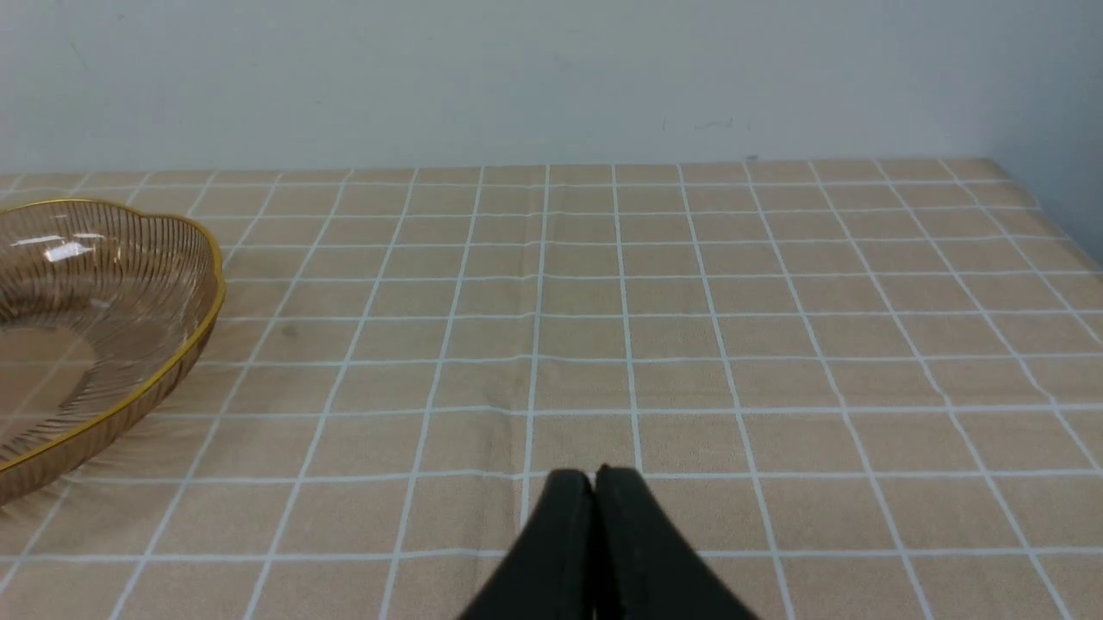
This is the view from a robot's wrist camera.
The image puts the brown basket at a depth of 40 cm.
